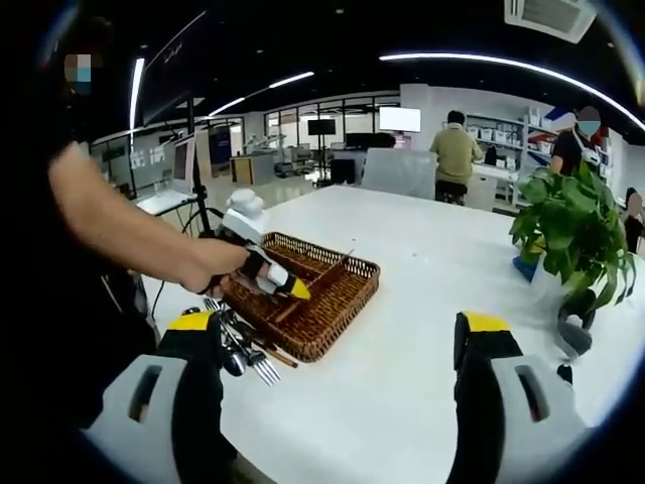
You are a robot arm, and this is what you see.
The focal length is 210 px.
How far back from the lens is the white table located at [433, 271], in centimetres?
48.8 cm
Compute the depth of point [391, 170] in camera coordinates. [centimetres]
120.7 cm
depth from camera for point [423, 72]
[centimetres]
374.0 cm
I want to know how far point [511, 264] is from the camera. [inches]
18.3 in
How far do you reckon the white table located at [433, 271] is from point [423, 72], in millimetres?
5274 mm
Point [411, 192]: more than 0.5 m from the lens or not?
yes
